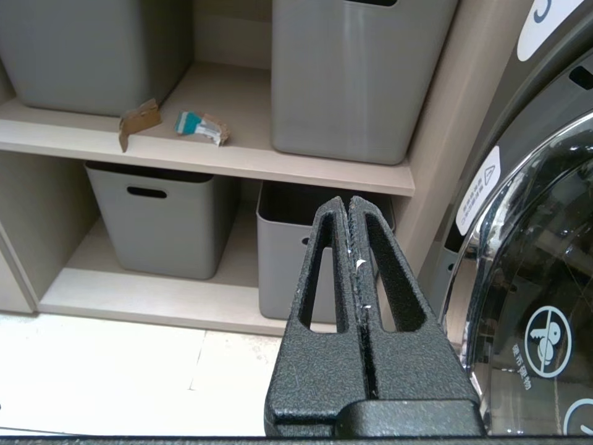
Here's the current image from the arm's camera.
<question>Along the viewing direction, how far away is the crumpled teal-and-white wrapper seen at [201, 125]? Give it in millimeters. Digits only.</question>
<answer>677</answer>
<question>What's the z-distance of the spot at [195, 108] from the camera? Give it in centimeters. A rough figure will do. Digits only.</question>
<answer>75</answer>
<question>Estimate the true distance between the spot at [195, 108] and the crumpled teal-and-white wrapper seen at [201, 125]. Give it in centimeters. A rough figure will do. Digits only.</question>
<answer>10</answer>
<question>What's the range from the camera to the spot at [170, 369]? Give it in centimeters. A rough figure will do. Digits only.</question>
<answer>80</answer>
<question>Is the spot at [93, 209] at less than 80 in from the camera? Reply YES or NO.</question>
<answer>YES</answer>
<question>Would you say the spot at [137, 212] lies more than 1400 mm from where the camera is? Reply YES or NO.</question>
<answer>NO</answer>
